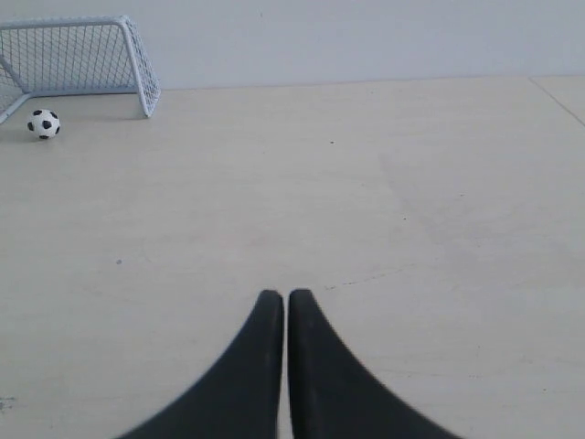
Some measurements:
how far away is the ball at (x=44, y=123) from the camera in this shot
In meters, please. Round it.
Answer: 0.54m
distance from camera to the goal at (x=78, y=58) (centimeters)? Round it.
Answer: 61cm
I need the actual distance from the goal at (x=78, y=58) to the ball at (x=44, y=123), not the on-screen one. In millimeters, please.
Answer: 125mm
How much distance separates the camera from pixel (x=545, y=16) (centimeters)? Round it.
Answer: 60cm
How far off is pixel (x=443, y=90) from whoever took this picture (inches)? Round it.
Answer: 25in
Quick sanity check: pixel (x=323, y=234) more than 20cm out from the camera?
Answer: yep
